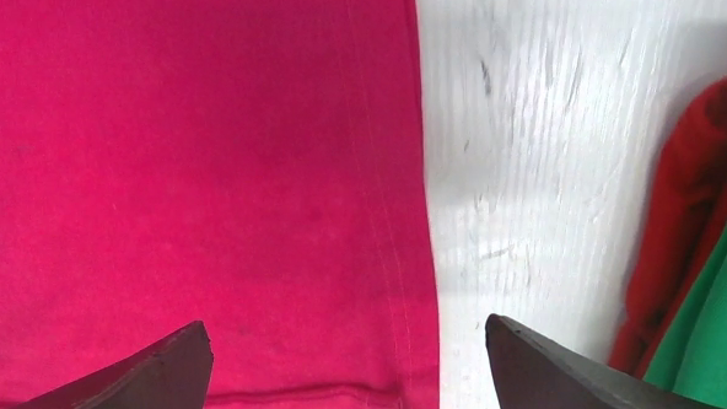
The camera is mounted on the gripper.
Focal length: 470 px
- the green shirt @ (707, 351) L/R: right
